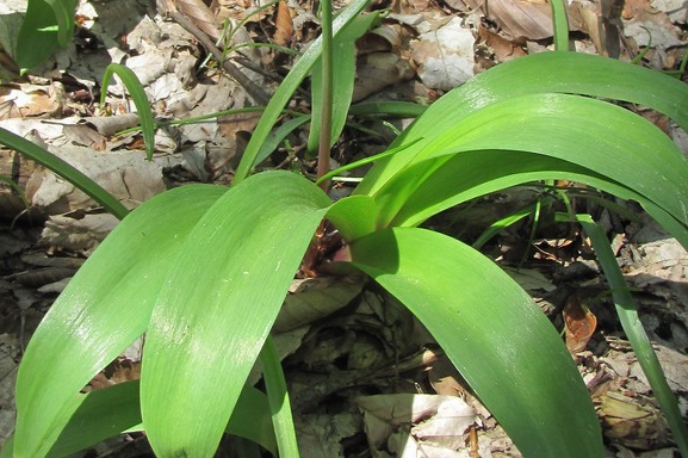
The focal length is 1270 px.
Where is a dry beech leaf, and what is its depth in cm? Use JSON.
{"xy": [632, 420], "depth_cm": 81.6}
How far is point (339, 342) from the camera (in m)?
0.833
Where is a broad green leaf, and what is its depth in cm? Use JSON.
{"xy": [544, 82], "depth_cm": 76.2}
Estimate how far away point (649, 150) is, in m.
0.693
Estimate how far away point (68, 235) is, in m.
0.866
